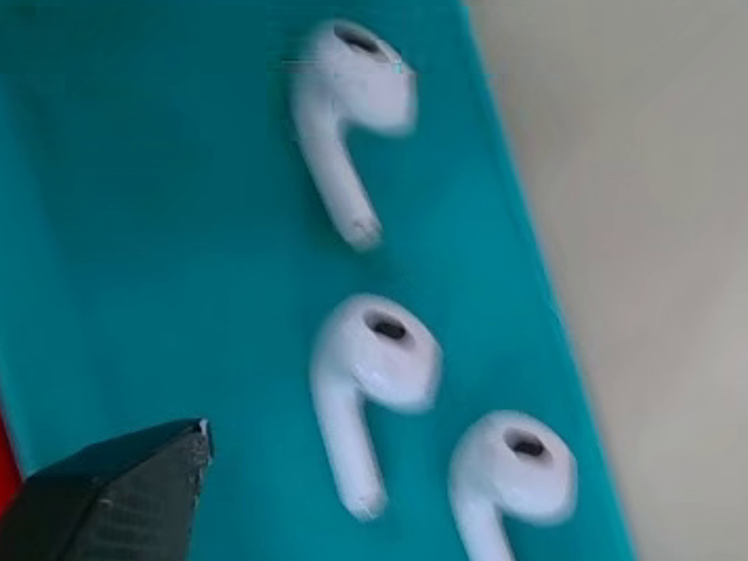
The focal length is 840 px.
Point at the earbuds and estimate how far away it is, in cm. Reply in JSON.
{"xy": [375, 366], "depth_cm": 13.8}
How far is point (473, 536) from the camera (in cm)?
15.2
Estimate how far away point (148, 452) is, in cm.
8.6
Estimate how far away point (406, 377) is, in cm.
14.0
